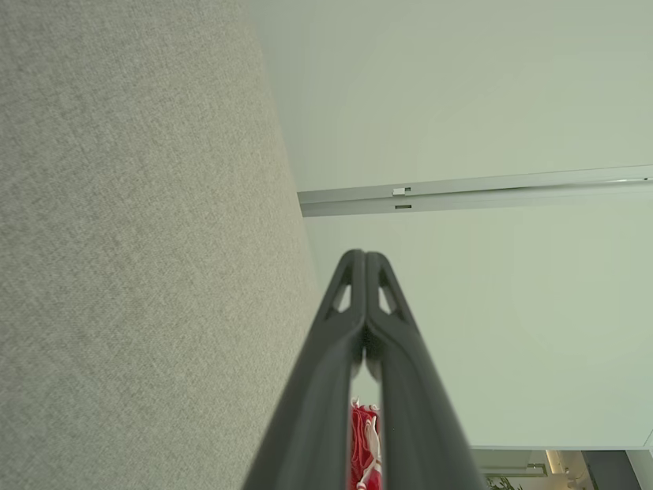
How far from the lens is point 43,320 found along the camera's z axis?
0.14 m

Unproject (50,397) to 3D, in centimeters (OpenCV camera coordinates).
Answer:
(-9.7, 5.4, 13.9)

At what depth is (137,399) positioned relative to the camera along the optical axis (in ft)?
0.58

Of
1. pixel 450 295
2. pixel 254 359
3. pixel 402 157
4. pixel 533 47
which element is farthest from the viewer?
pixel 450 295

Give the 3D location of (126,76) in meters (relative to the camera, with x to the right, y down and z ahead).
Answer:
(-0.089, -0.076, 0.177)

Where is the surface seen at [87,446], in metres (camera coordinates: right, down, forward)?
(-0.093, 0.079, 0.152)

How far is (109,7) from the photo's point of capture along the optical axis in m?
0.17

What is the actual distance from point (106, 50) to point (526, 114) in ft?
2.12

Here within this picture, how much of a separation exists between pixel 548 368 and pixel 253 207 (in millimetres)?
964

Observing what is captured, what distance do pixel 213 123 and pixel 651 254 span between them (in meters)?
0.89

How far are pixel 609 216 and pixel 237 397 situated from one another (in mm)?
773

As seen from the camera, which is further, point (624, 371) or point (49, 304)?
point (624, 371)

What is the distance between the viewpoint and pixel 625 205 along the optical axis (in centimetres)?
69.3

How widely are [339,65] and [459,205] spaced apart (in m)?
0.34

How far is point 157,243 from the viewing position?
19.2 centimetres

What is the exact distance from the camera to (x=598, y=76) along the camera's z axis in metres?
0.58

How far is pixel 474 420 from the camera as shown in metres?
1.09

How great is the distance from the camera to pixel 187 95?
0.729 feet

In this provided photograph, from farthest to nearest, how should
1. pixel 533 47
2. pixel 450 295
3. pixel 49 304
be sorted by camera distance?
1. pixel 450 295
2. pixel 533 47
3. pixel 49 304

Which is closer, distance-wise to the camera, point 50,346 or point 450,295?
point 50,346

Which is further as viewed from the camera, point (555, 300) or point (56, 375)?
point (555, 300)

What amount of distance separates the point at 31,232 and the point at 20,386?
0.167 ft

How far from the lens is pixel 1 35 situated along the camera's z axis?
4.86 inches
